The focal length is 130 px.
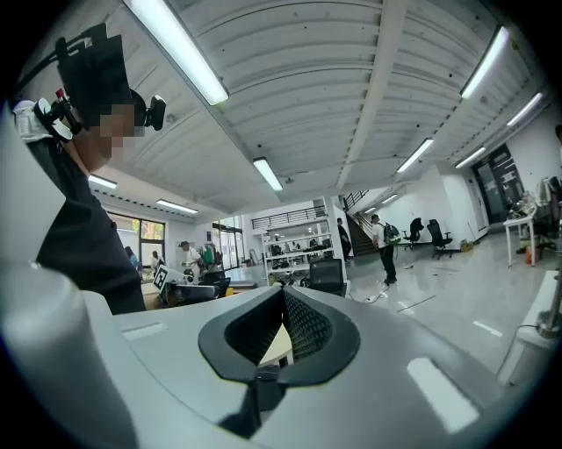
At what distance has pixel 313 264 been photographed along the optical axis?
1911mm

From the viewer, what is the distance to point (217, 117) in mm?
1185

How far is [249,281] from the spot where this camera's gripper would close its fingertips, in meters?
4.84

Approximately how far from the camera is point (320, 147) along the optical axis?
88.23 inches

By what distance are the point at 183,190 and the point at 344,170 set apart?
4000 mm

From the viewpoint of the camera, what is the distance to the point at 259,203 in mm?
4427

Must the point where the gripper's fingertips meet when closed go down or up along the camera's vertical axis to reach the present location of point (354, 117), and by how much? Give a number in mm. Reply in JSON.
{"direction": "up", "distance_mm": 1653}

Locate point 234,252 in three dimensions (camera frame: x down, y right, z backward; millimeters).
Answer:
(1240, -1984, -5319)

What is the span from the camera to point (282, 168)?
2807 mm

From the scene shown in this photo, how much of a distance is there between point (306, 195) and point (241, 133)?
287.6 cm

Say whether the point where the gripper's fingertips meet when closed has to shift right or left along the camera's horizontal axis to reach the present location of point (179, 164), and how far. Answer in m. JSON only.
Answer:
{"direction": "left", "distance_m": 1.856}

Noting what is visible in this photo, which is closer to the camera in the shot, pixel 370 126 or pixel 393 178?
pixel 370 126

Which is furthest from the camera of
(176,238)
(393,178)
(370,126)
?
(176,238)

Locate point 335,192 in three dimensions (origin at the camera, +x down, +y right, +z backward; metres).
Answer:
(-0.961, 1.677, -3.994)

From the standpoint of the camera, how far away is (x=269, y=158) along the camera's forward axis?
237.5 cm

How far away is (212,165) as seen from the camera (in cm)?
222.9

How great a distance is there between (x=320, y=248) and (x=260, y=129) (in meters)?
3.18

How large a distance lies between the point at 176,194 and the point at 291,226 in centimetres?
312.2

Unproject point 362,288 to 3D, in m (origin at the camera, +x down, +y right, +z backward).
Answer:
(1.525, 1.835, -2.588)

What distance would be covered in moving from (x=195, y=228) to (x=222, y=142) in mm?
4524

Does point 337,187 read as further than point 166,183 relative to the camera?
Yes

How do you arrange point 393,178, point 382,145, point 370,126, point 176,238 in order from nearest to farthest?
point 370,126 < point 382,145 < point 393,178 < point 176,238

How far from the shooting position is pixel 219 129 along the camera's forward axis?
1.30 meters

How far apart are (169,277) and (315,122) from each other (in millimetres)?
2276

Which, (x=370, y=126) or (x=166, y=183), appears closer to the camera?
(x=370, y=126)

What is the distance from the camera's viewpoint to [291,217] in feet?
15.63

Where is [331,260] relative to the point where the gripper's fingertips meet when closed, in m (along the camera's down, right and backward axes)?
(0.494, 0.709, -1.681)
